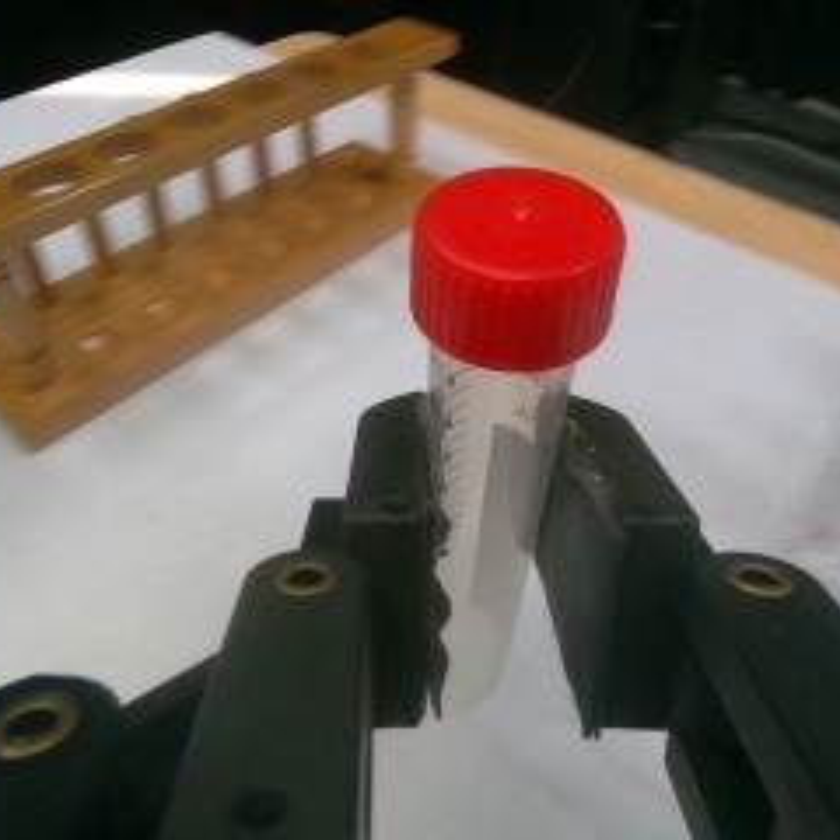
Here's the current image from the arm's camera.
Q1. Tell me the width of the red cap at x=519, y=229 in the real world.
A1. 16 mm

